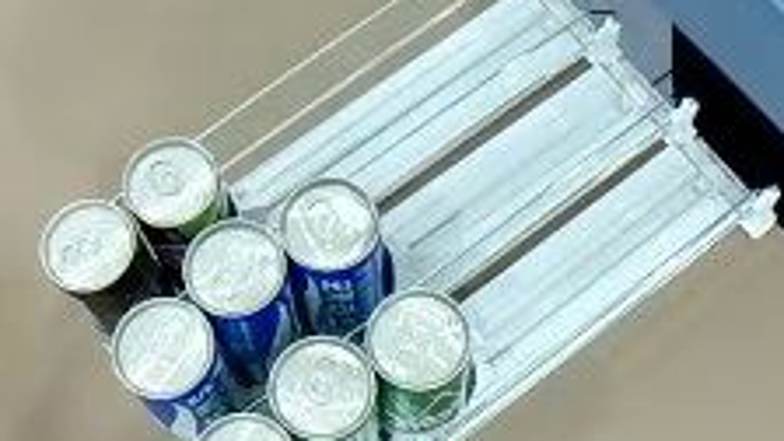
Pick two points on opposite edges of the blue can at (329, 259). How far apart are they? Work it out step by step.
Physical size: about 4.5 cm
Edge pixels: (296, 268), (384, 245)
Size in pixels = sqrt((384 - 296)^2 + (268 - 245)^2) = 91 px
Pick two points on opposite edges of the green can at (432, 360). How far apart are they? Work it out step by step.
Physical size: about 4.7 cm
Edge pixels: (375, 373), (470, 352)
Size in pixels = sqrt((470 - 375)^2 + (373 - 352)^2) = 97 px
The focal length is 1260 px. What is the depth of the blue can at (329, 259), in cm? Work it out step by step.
Depth = focal length * physical size / size in pixels = 1260 * 4.5 / 91 = 62.3 cm
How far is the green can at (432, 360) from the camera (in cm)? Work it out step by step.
Depth = focal length * physical size / size in pixels = 1260 * 4.7 / 97 = 61.1 cm
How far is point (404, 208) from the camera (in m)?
0.780
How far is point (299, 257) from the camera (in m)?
0.623
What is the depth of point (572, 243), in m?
0.769
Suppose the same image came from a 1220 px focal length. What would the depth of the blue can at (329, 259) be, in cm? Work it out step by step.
Depth = focal length * physical size / size in pixels = 1220 * 4.5 / 91 = 60.3 cm
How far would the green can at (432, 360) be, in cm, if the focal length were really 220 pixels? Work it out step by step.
Depth = focal length * physical size / size in pixels = 220 * 4.7 / 97 = 10.7 cm
